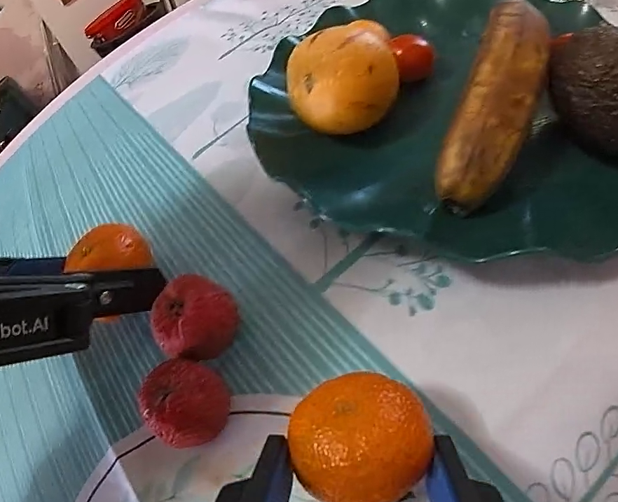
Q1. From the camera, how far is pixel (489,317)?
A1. 14.4 cm.

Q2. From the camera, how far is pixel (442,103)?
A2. 20.7 cm.

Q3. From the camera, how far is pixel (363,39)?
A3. 17.8 cm.

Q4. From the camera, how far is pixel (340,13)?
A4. 26.0 cm.

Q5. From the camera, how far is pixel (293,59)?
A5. 19.1 cm.

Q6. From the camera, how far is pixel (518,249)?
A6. 12.6 cm.

